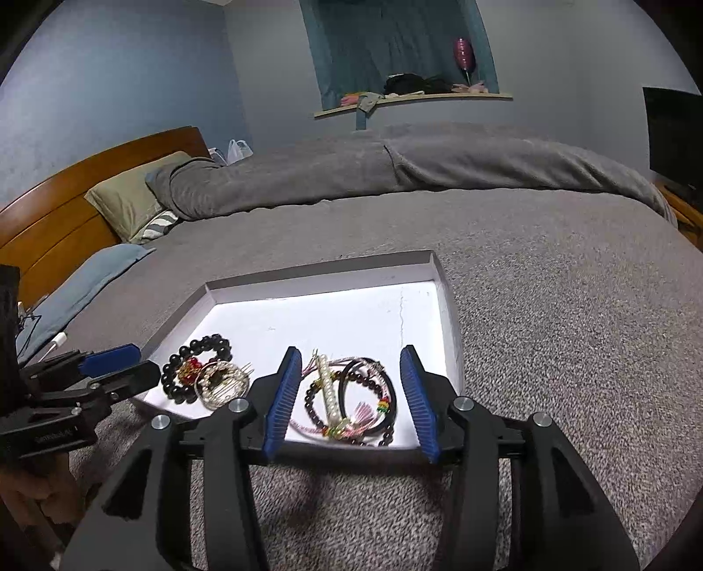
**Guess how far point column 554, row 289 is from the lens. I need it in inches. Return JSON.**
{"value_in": 8.2}

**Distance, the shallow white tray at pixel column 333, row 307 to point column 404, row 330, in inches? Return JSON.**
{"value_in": 3.2}

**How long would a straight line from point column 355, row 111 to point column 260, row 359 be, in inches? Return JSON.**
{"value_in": 85.5}

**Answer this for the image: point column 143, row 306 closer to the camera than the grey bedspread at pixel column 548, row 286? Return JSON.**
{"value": false}

